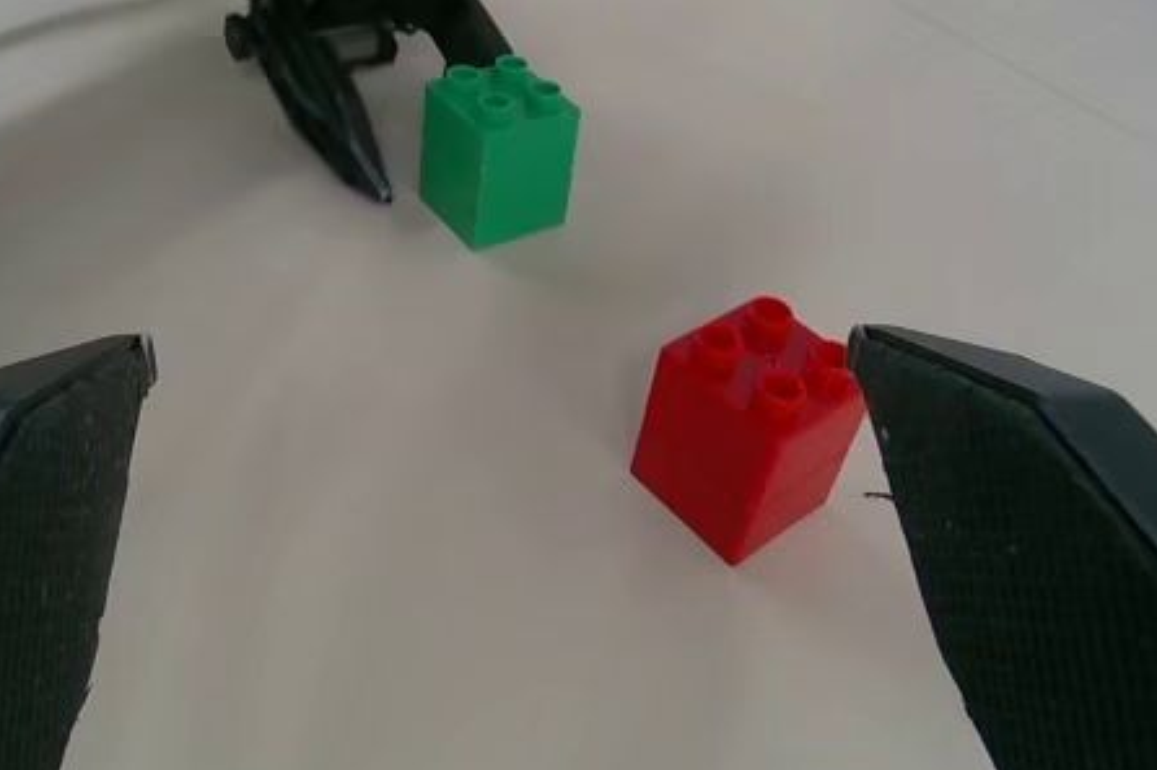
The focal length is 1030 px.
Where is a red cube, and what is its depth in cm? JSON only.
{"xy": [751, 423], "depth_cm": 19.3}
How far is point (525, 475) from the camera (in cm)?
22.8
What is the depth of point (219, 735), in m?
0.178
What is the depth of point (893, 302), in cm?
28.2
